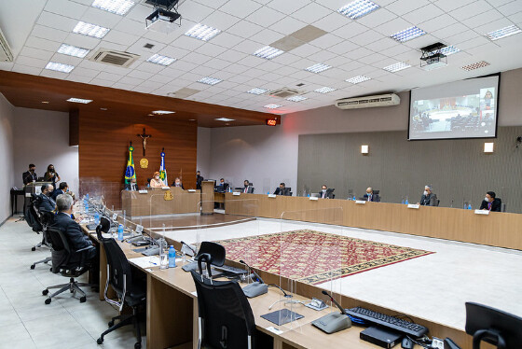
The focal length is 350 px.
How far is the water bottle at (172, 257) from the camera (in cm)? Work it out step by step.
Edge pixels: (171, 245), (171, 267)
True size parallel to the image plane ≈ 22.0 cm
Apparent size = 267 - 245 = 22 px
Depth = focal length * true size / apparent size = 350 * 22.0 / 22 = 350.0 cm
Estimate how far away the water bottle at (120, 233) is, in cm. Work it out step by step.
Edge pixels: (120, 224), (120, 240)
True size parallel to the image plane ≈ 22.5 cm
Apparent size = 240 - 224 = 16 px
Depth = focal length * true size / apparent size = 350 * 22.5 / 16 = 492.2 cm
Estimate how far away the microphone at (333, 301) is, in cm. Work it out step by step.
Edge pixels: (322, 290), (346, 314)
True size parallel to the image plane ≈ 22.2 cm
Apparent size = sqrt((346 - 322)^2 + (314 - 290)^2) = 34 px
Depth = focal length * true size / apparent size = 350 * 22.2 / 34 = 228.5 cm
